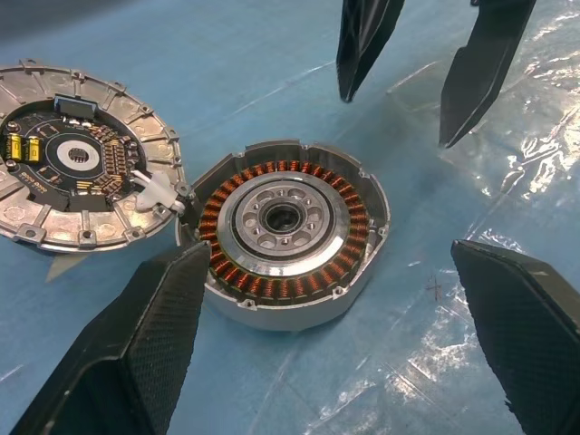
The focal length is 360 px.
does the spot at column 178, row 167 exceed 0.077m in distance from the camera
yes
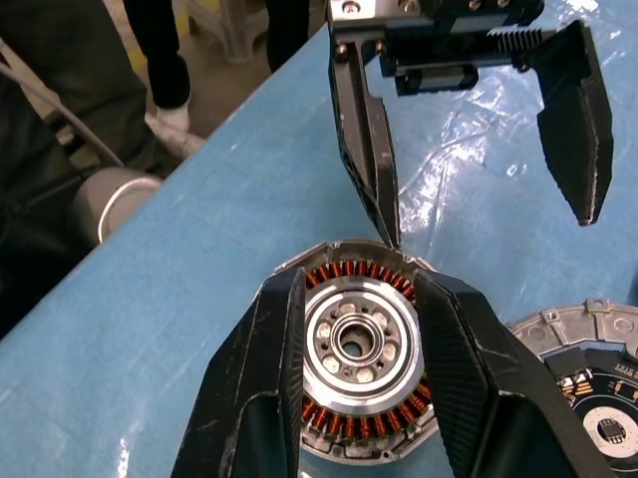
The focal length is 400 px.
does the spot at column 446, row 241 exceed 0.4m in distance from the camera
no
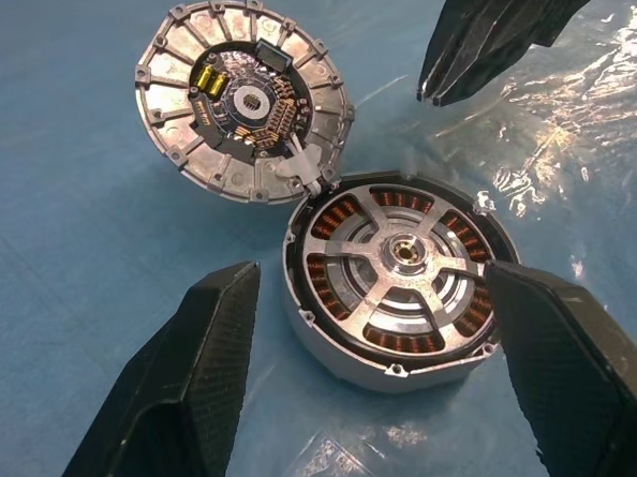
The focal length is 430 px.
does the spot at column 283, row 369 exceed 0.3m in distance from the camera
no
